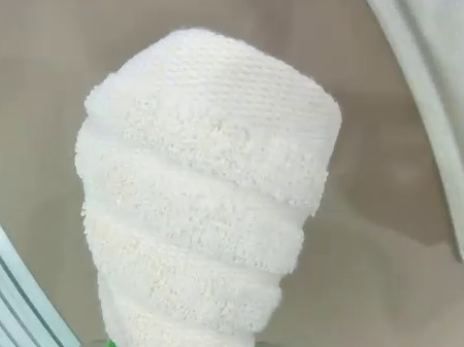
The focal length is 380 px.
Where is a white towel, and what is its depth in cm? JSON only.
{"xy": [206, 139], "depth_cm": 8.8}
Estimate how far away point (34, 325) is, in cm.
44.1
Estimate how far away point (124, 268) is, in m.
0.10
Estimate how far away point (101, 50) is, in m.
0.23
